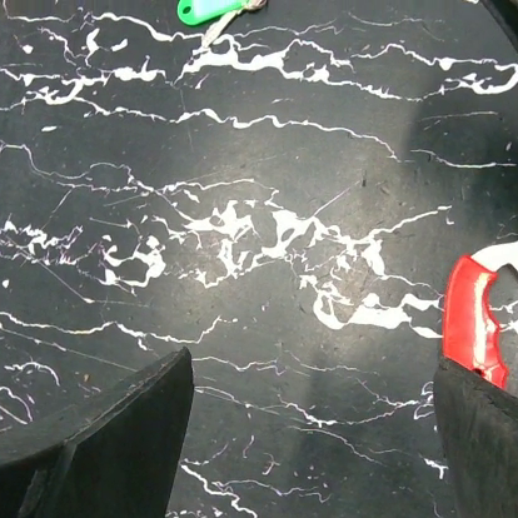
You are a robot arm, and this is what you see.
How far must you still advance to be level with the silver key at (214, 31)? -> That'd be 230 mm.
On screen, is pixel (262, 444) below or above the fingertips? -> In the frame, pixel (262, 444) is below the fingertips.
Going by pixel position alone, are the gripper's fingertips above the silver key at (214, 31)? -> No.
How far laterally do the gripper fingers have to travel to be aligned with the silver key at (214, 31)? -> Should be 59 mm left.
